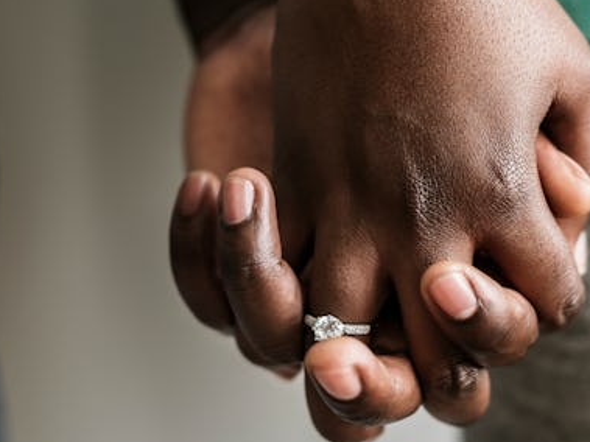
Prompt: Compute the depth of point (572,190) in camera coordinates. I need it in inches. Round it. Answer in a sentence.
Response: The distance between the lens and point (572,190) is 15 inches.

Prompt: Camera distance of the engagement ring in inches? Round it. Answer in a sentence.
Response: From the viewpoint of this photo, the engagement ring is 15 inches away.

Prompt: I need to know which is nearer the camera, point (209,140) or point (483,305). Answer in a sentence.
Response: In the depth comparison of point (209,140) and point (483,305), the closer one is point (483,305).

